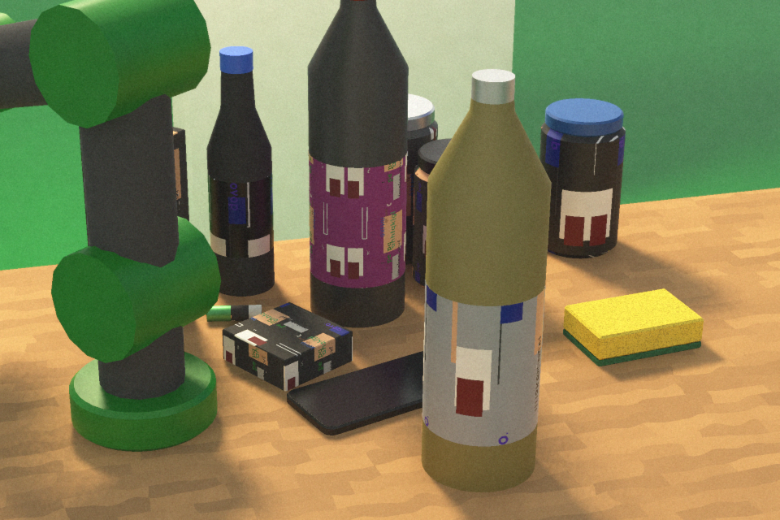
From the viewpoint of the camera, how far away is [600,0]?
197.97 inches

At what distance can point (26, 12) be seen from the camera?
189.69 inches

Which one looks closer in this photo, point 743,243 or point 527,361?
point 527,361

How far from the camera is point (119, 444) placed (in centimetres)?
119.8

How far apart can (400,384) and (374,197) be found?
173 mm

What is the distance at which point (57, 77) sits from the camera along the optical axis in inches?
43.50

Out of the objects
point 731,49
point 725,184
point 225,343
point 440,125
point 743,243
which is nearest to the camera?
point 225,343

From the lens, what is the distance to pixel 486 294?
1088 mm

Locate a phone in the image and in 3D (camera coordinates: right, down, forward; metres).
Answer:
(361, 396), at (-0.023, 0.112, 1.271)

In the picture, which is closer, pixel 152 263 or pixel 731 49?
pixel 152 263

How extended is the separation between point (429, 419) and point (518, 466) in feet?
0.249

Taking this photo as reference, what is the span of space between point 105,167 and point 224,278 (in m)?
0.339

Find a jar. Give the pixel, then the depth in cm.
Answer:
[583, 175], 150.4 cm

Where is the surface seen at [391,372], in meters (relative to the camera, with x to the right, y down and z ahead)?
(0.001, 0.095, 1.308)

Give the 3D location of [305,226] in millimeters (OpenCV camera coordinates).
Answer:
(-173, -69, 3141)

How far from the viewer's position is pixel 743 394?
1.297 meters

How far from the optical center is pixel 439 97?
3.112 m

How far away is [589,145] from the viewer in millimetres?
1491

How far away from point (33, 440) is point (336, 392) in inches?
9.68
